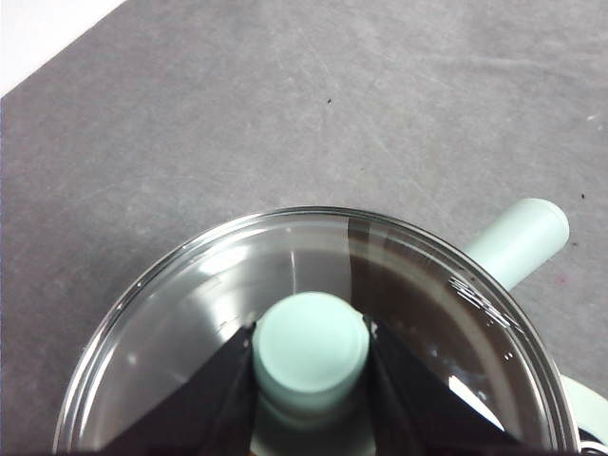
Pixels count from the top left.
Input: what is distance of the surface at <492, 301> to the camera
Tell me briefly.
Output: Looks like 15.6 cm.
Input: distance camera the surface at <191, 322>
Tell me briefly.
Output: Looks like 16.6 cm.
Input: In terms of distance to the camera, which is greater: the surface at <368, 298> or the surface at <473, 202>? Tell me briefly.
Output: The surface at <473, 202>, it's more distant.
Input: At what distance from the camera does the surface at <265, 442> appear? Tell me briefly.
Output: Maybe 10.6 cm.
